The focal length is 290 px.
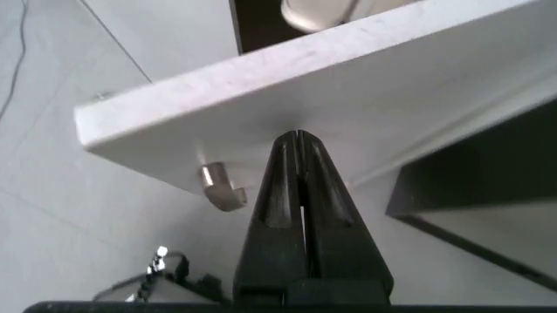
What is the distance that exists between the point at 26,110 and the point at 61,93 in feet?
0.44

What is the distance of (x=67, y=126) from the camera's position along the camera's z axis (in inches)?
38.63

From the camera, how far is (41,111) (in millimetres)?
1006

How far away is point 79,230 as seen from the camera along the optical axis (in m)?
0.89

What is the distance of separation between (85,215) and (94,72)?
20.34 inches

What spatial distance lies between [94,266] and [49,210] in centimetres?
24.7

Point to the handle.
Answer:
[222, 185]

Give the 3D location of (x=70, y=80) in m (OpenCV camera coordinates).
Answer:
(-0.763, -0.279, 1.030)

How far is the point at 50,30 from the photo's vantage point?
1.08 metres

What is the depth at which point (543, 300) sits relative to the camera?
2.715ft

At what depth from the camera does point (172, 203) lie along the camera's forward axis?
895mm

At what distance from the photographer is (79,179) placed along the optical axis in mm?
930

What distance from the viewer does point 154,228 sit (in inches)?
34.75

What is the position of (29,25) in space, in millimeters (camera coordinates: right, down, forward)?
(-963, -507, 1086)

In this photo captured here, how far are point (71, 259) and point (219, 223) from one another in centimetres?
47.7
